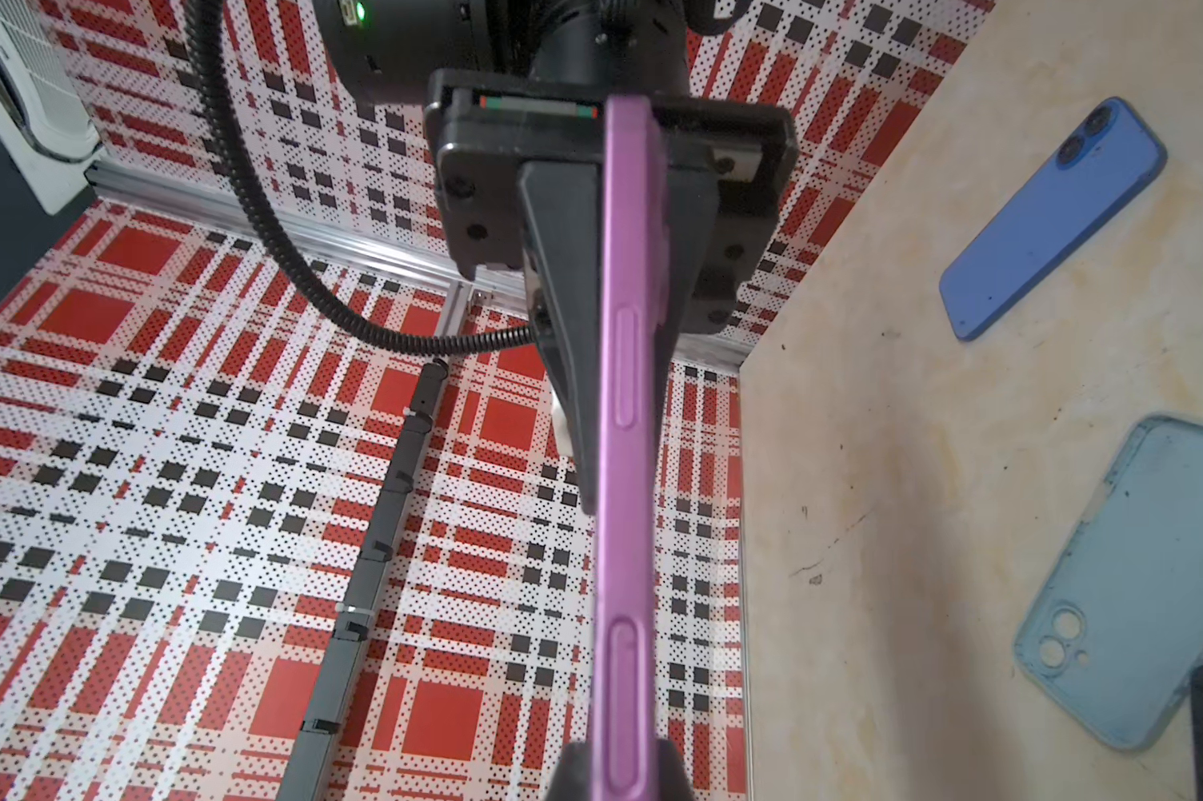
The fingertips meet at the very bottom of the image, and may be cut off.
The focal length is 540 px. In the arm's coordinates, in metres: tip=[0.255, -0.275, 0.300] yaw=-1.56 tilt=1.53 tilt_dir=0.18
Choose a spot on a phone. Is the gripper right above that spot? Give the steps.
Phone: at (1109, 161)
Where the gripper would land: right of the image
Error right in the image ≈ 0.106 m, after correcting for the viewing angle (in raw pixels, the point is left of the landing spot)
Error up in the image ≈ 0.315 m
Image right, in the arm's axes = (cos(yaw), sin(yaw)) = (cos(-1.56), sin(-1.56)) = (0.011, -1.000)
Image up, in the arm's axes = (-sin(yaw), cos(yaw)) = (1.000, 0.011)
Move = error right × image right + error up × image up = 0.106 × (0.011, -1.000) + 0.315 × (1.000, 0.011) = (0.316, -0.103) m
Goal = tip + move = (0.255, -0.275) + (0.316, -0.103) = (0.571, -0.378) m
Length of the move = √(0.316² + (-0.103)²) = 0.332 m
Lined up (within 0.02 m)? 0.332 ≥ 0.02, so no
